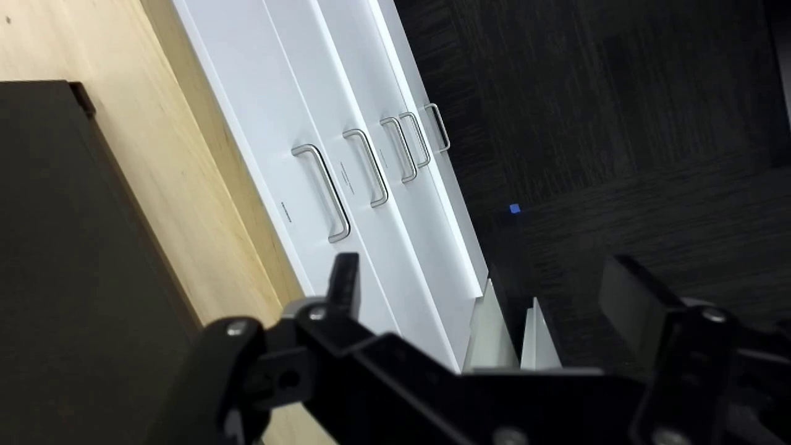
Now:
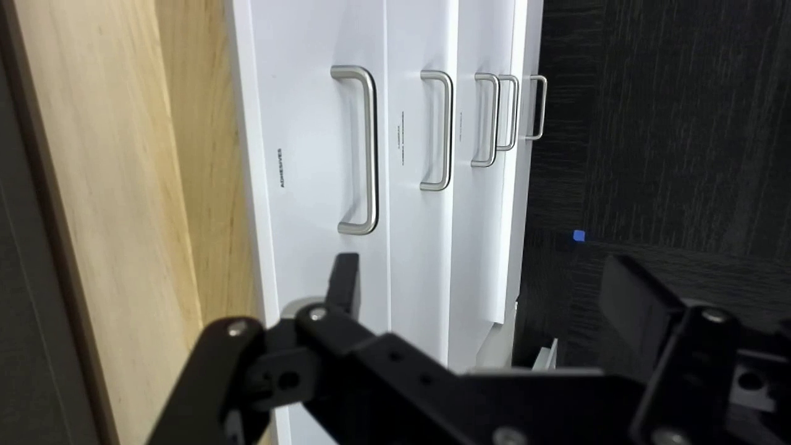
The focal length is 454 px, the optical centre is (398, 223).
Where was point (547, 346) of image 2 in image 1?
[530, 306]
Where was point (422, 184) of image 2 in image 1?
[372, 203]
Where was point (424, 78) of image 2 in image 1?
[345, 137]
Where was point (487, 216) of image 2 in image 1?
[432, 216]
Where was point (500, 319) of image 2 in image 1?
[479, 293]
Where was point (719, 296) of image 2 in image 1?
[633, 210]
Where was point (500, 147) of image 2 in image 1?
[420, 164]
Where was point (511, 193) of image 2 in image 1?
[445, 194]
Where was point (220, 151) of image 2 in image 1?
[256, 210]
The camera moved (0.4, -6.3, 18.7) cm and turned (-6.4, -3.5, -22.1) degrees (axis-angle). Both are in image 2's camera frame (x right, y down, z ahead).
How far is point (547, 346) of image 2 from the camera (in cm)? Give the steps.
In image 1: (530, 306)
Lens distortion: small
With the camera's turn undone = (530, 306) rotated by (6.4, 3.5, 22.1) degrees = (525, 305)
Disparity in y = 305 - 346 = -41 px
Pixels from centre = 305 - 223 = 82 px
Depth = (focal length × move down - pixels from centre × move ahead) / disparity = (454 × (-6.3) - 82 × 18.7) / (-41) = (-2860.2 - 1533.4) / (-41) = -4393.6 / (-41) = 107.2 cm
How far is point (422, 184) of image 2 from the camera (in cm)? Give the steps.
In image 1: (372, 203)
Lens distortion: small
With the camera's turn undone = (372, 203) rotated by (6.4, 3.5, 22.1) degrees = (418, 150)
Disparity in y = 150 - 184 = -34 px
Pixels from centre = 150 - 223 = -73 px
Depth = (focal length × move down - pixels from centre × move ahead) / disparity = (454 × (-6.3) - (-73) × 18.7) / (-34) = (-2860.2 - (-1365.1)) / (-34) = -1495.1 / (-34) = 44.0 cm
